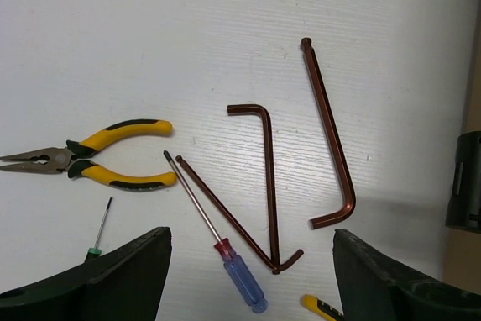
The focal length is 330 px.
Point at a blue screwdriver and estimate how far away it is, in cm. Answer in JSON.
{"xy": [253, 294], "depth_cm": 29.3}
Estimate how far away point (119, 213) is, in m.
0.305
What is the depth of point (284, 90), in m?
0.316
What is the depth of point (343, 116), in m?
0.316
